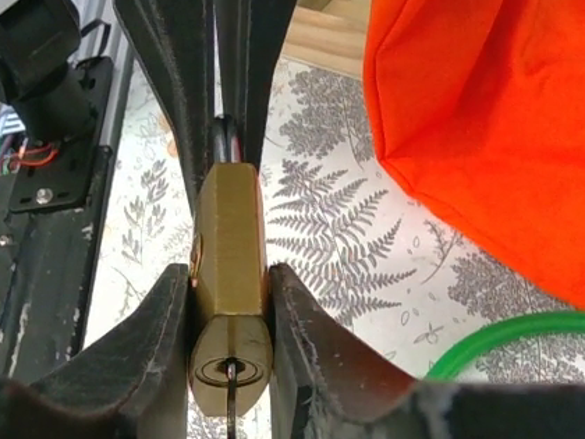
Q1. Camera-to-point at x=360, y=230 range? [inches]
A1. about 17.4 inches

Q2. Camera-to-point at x=226, y=144 range? [inches]
A2. about 5.9 inches

Q3. Camera-to-point at x=137, y=354 range? [inches]
A3. about 3.4 inches

Q4. Camera-to-point at x=48, y=336 range? [inches]
A4. about 16.5 inches

Q5. Camera-to-point at x=68, y=349 range? [inches]
A5. about 16.2 inches

Q6. Camera-to-point at x=121, y=219 range? [inches]
A6. about 18.9 inches

